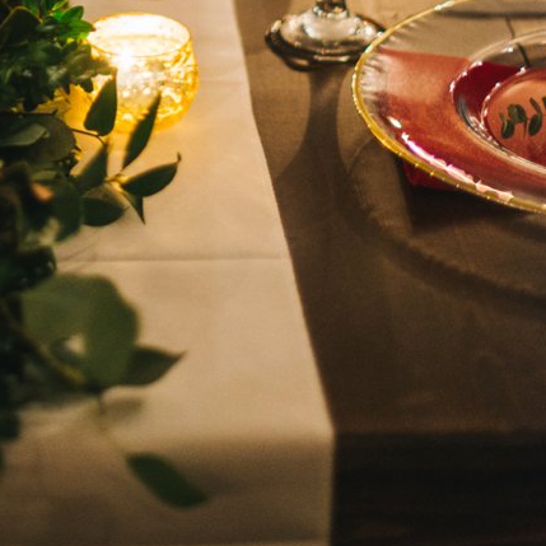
What is the depth value of the glass votive holder @ (148, 65)?
Answer:
Somewhere near 1.59 m.
How far is point (45, 143) from the glass votive holder @ (148, 65)?
Answer:
Somewhere around 0.12 m.
How far from the camera would you say point (23, 177) is?
Answer:
Maybe 1.46 m.
How far would I have to move to get from point (23, 177) to point (289, 346) in a straight line?
Answer:
About 0.15 m, straight-line.
distance from camera to point (45, 143)?
Answer:
Somewhere near 1.49 m.
Find the distance between point (292, 205) and the camera.
Answer:
Around 1.54 m.
What distance separates point (289, 346) from the camera?
Answer:
1.43 m from the camera.
